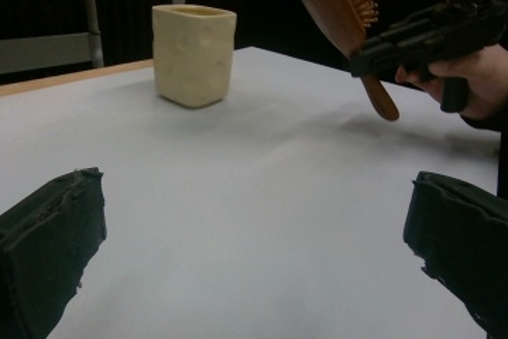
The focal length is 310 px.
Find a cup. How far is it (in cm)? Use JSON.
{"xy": [194, 28], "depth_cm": 33.5}
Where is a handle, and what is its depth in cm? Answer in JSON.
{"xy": [455, 95], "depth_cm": 32.6}
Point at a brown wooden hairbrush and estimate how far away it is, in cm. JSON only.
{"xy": [343, 17], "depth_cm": 28.0}
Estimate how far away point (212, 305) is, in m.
0.17
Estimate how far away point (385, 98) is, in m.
0.33
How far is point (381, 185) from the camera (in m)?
0.29
